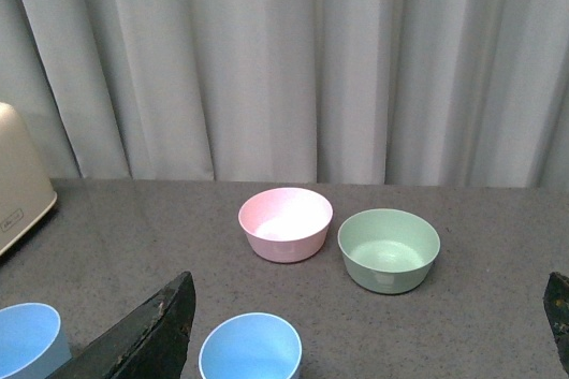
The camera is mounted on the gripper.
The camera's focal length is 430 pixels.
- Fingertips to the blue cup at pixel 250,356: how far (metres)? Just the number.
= 0.307
